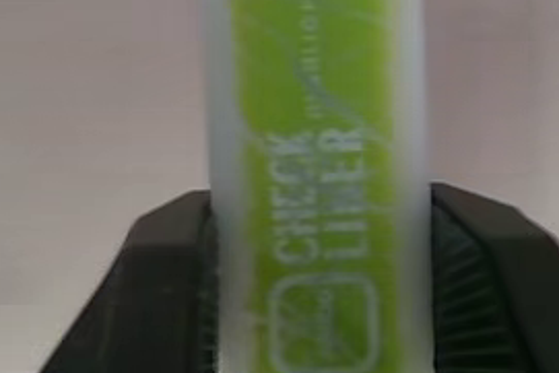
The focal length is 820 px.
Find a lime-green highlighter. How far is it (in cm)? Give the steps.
Location: (310, 202)
Edge pixels: (213, 201), (425, 192)
Size in pixels = √((425 - 213)² + (201 - 192)²) = 212 px
True size ≈ 2.2 cm
Depth = focal length · true size / size in pixels = 820 · 2.2 / 212 = 8.5 cm
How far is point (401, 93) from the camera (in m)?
0.086
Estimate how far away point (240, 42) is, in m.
0.085
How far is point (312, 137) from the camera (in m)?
0.084
